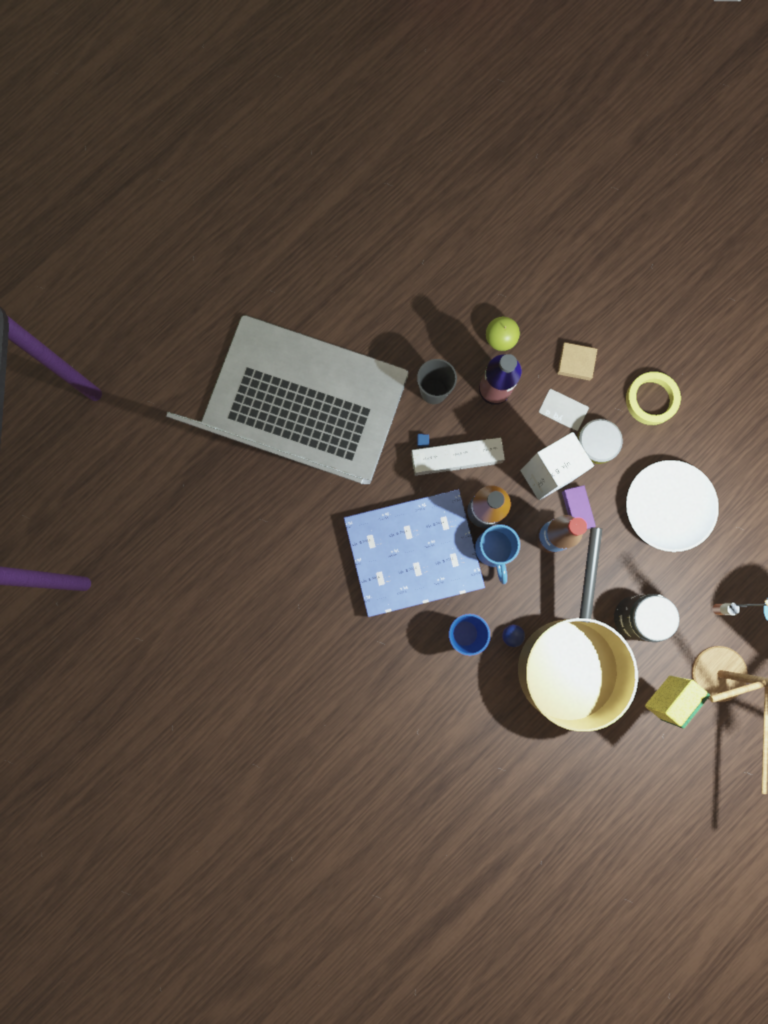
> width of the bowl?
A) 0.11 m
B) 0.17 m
B)
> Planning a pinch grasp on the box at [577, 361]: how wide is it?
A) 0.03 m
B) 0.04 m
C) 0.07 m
C)
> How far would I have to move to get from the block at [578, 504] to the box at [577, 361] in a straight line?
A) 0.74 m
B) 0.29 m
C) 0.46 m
B)
